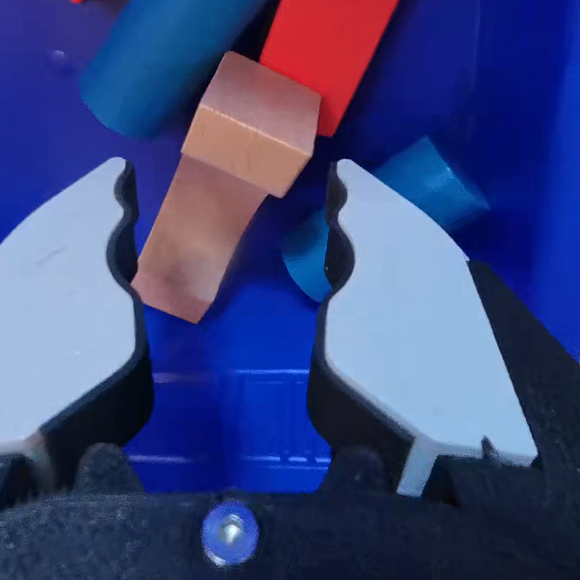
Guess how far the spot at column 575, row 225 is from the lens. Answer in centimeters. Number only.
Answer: 12.3
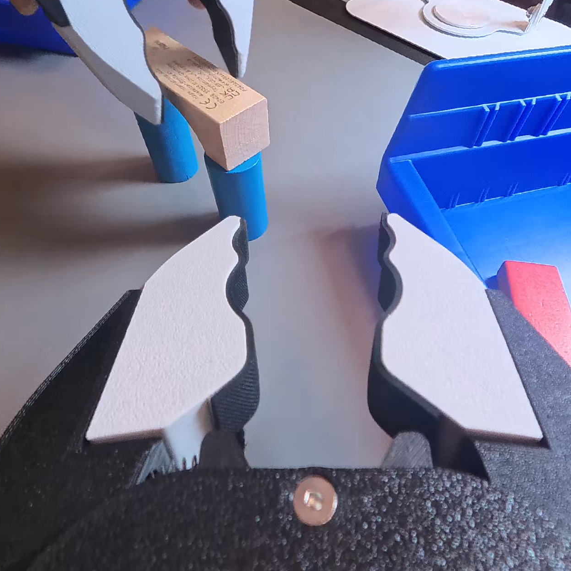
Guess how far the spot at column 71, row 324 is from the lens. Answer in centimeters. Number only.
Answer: 21.4
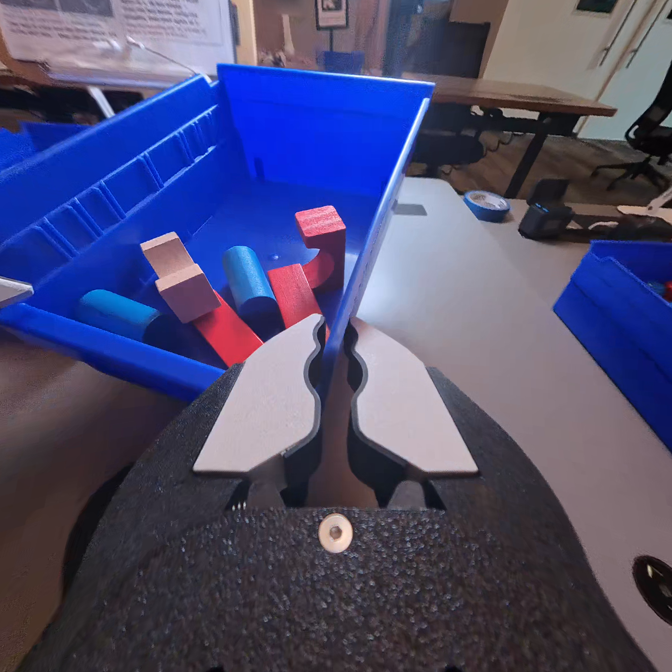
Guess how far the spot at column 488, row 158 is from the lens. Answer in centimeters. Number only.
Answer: 324.2
